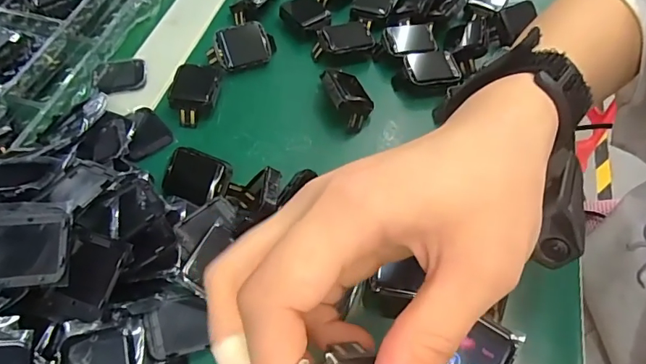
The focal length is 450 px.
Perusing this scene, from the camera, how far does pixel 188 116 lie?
1.034 ft

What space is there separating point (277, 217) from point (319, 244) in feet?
0.11

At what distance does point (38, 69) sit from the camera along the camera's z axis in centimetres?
32.6

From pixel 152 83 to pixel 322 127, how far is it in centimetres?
13.5

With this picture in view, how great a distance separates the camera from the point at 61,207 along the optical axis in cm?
22.4

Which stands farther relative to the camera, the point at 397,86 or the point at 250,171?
the point at 397,86

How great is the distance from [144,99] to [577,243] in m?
0.29

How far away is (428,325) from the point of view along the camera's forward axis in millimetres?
133

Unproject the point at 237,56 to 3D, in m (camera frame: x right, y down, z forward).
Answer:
(-0.065, -0.096, 0.342)

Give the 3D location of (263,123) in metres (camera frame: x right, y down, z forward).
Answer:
(-0.043, -0.042, 0.325)

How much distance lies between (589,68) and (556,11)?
0.04 metres

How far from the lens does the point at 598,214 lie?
1.348 ft

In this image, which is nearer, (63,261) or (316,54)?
(63,261)

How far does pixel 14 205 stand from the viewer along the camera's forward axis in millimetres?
217

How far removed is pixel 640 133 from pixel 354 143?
20.3cm

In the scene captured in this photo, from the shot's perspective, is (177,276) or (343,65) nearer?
(177,276)

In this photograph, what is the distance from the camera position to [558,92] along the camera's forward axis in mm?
182

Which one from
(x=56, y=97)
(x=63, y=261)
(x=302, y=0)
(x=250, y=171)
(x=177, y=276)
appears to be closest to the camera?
(x=63, y=261)

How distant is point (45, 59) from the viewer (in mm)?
335

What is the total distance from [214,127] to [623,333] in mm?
309

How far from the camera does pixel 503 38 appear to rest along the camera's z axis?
37.1 cm

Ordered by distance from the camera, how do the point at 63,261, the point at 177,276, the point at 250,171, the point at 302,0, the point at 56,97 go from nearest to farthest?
the point at 63,261 → the point at 177,276 → the point at 250,171 → the point at 56,97 → the point at 302,0

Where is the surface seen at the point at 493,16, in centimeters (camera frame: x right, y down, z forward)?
(14.1, -13.7, 37.4)
